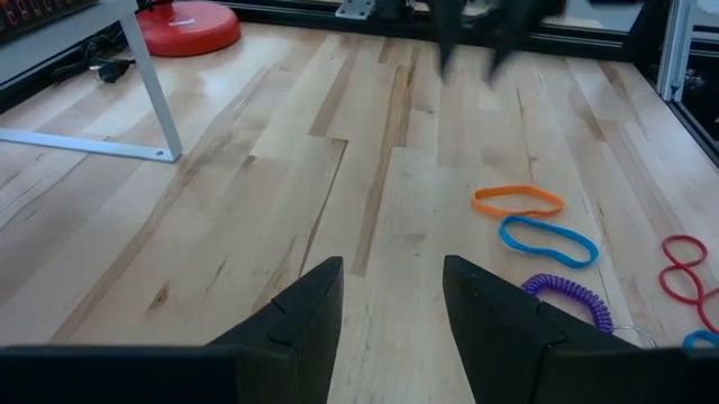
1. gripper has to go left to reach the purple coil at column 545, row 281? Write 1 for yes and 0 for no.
0
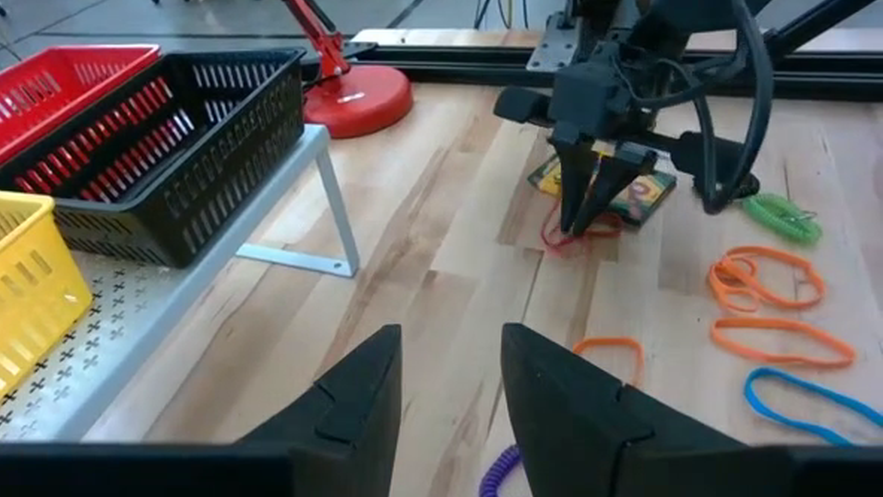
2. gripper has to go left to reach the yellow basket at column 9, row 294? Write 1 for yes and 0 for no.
1
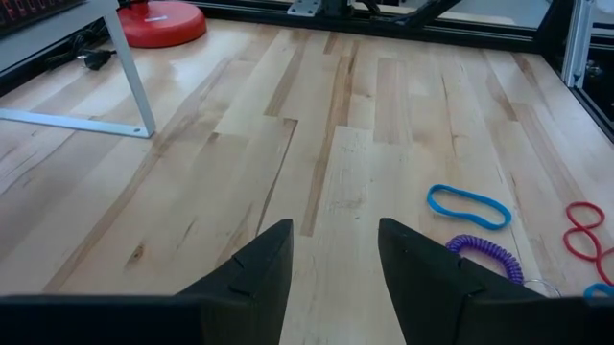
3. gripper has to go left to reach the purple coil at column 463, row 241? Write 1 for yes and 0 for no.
0
